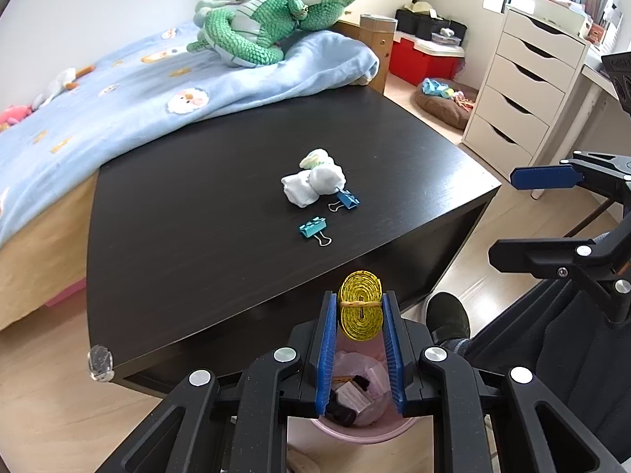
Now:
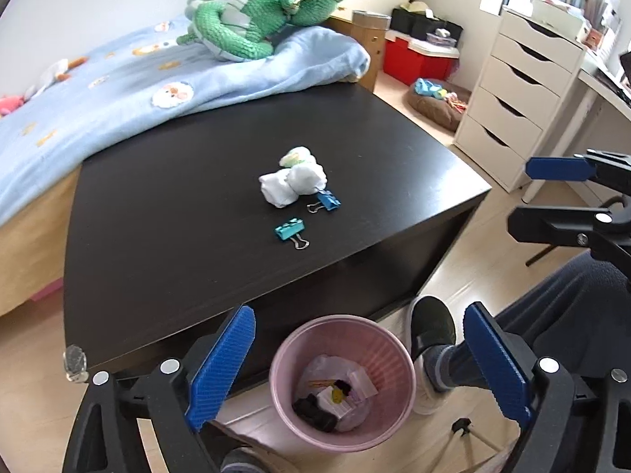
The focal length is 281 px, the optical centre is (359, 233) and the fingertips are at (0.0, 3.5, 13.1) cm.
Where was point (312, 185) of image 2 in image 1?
[333, 185]
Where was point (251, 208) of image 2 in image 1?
[275, 209]
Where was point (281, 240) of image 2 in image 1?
[305, 238]
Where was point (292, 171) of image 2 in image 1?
[313, 173]
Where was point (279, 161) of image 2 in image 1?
[299, 163]
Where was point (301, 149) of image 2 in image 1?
[320, 151]
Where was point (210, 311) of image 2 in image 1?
[235, 309]
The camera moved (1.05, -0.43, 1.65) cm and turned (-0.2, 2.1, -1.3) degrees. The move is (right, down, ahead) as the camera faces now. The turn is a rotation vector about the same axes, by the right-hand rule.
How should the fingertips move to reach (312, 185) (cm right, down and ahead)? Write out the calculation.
Same point in image 1: (333, 185)
Lens distortion: small
Corrected for the turn = (333, 185) rotated by (0.2, -2.1, 1.3) degrees = (324, 183)
Disparity in x = 324 - 312 = 12 px
Pixels from centre = 324 - 359 = -35 px
Depth = (focal length · move right - pixels from centre · move ahead) / disparity = (281 · 1.05 - (-35) · 1.65) / 12 = (295.05 - (-57.75)) / 12 = 352.8 / 12 = 29.4 cm
Right of the camera = (x - centre x) · depth / focal length = (312 - 359) · 29.4 / 281 = -4.9 cm
Down from the camera = (y - centre y) · depth / focal length = (185 - 233) · 29.4 / 281 = -5.0 cm
Offset = (right, down, depth) - fingertips = (-4.9, -5.0, 29.4) - (0.0, 3.5, 13.1) = (-4.9, -8.5, 16.3) cm
Between the fingers? no
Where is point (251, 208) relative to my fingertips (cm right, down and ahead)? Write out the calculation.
Same point in image 1: (275, 209)
Lens distortion: too large to triangulate
Depth ≈ 29.5 cm
Right of the camera ≈ -12.0 cm
Down from the camera ≈ -2.7 cm
Offset = (right, down, depth) - fingertips = (-12.0, -2.7, 29.5) - (0.0, 3.5, 13.1) = (-12.0, -6.2, 16.4) cm
Between the fingers? no
